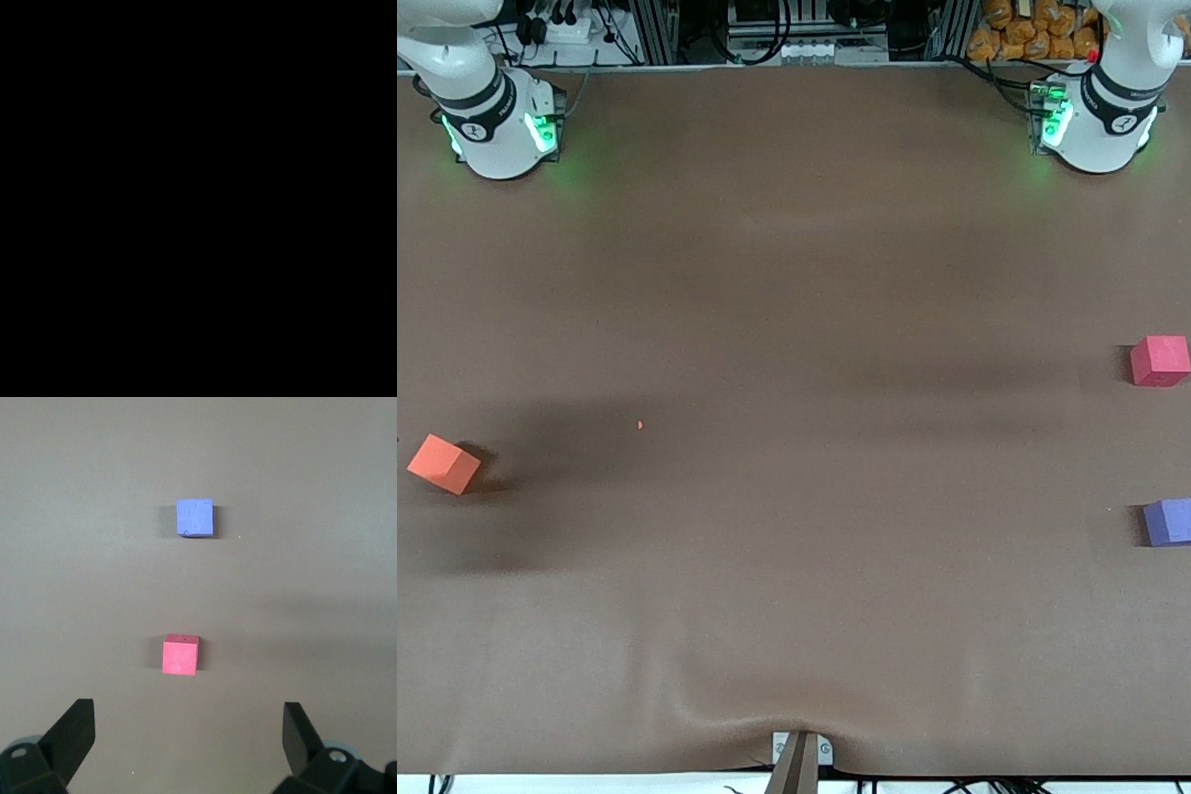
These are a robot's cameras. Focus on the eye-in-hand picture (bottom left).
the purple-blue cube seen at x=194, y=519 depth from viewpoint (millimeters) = 546
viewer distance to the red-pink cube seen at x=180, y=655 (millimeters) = 577
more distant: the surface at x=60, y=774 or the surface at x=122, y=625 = surface at x=122, y=625
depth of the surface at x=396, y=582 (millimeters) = 599
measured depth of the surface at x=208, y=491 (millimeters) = 598
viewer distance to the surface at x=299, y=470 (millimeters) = 585
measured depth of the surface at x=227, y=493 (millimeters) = 596
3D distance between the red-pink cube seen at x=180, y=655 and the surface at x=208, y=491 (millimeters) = 306
